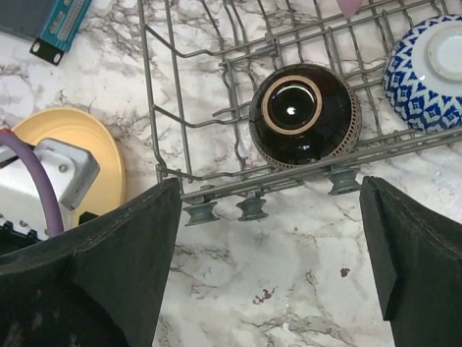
**If a spotlight crossed the photo starting at the left edge, would it light the blue-white bowl near [448, 71] before or after lighting the centre?**
after

**If this image were split down the middle into two tiles, which tile would lack the part of the tan plate near [70, 125], right or left?**
right

**If you stood opposite the camera facing the lens, which side is the tan plate near [70, 125] on, left or right?**
right

